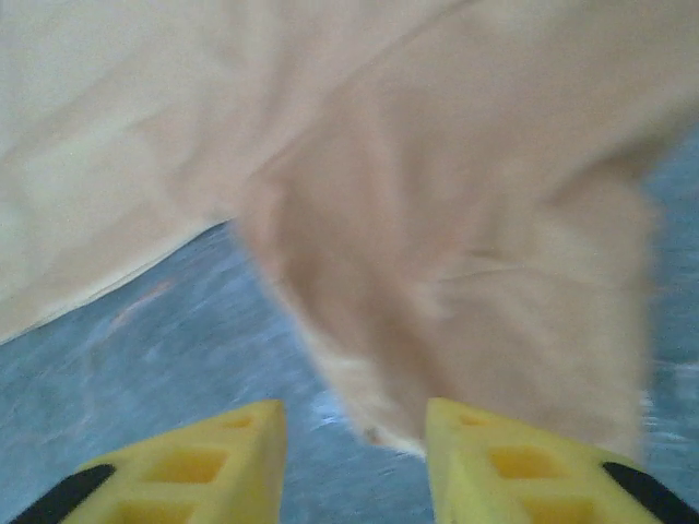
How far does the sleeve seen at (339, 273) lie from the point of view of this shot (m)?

0.163 metres.

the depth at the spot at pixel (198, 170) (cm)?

18.3 centimetres, roughly.

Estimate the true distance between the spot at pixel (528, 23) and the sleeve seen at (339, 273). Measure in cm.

That's roughly 10.3 centimetres.

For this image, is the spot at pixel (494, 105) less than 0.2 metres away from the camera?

yep

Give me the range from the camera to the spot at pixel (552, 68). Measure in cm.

Approximately 12.6 centimetres.

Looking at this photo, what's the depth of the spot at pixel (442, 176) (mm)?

I'd say 143 millimetres.

